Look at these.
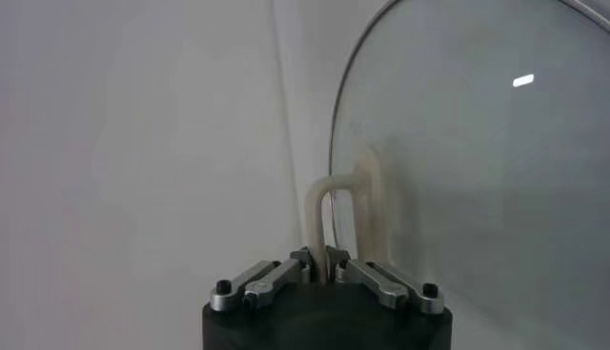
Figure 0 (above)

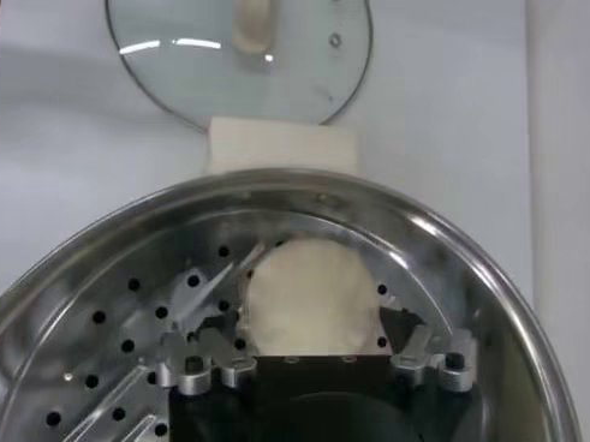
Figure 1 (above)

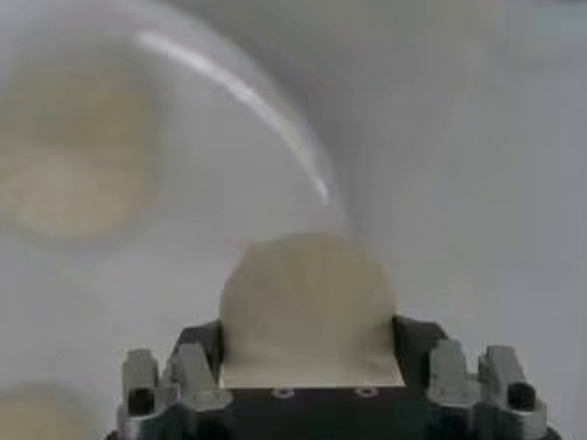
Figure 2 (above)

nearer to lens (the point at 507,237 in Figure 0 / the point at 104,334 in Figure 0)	The point at 507,237 in Figure 0
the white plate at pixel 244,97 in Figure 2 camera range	300 millimetres
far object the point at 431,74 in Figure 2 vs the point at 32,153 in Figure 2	The point at 431,74 in Figure 2
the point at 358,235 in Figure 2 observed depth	350 millimetres
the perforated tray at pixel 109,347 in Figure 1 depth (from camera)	217 millimetres
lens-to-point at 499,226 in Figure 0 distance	145 millimetres
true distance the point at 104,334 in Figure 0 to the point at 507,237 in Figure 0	563 millimetres
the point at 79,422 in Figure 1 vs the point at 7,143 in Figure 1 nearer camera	The point at 79,422 in Figure 1
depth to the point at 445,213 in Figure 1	453 millimetres
